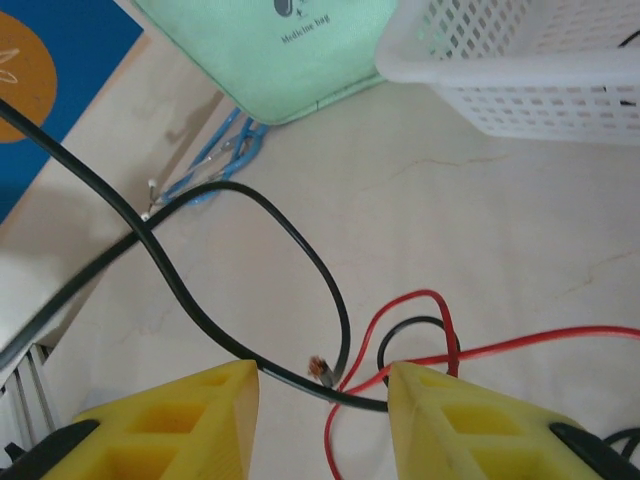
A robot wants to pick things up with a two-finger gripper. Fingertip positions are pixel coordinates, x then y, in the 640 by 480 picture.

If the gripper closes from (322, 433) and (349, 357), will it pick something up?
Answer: Yes

